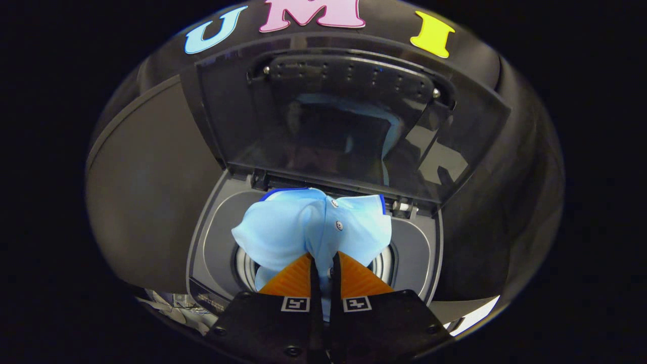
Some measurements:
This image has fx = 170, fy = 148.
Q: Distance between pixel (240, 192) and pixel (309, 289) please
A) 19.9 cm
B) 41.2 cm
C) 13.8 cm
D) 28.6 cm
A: C) 13.8 cm
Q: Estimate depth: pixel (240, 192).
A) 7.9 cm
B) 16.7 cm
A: B) 16.7 cm
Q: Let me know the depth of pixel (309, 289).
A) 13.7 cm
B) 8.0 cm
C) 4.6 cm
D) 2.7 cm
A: B) 8.0 cm
